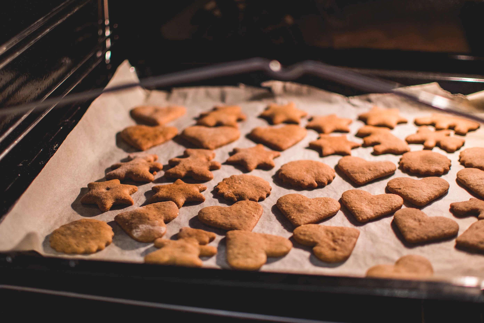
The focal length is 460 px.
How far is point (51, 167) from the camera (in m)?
0.484
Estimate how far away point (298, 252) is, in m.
0.420
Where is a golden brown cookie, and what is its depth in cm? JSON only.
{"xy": [179, 252], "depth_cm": 40.2}
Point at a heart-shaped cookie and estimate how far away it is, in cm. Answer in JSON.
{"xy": [403, 268], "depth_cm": 38.8}
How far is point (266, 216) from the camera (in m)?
0.469
